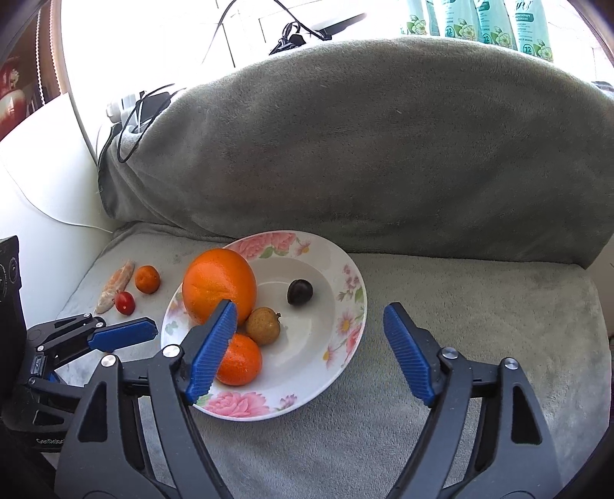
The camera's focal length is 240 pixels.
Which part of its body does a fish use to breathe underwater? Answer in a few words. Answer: Its gills
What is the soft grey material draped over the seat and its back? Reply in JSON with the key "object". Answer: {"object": "blanket"}
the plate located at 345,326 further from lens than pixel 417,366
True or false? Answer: True.
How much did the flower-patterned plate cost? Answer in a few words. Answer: The photo doesn't show that.
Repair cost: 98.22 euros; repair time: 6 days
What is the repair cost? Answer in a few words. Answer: 98.22 euros
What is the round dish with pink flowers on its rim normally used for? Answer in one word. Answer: Eating
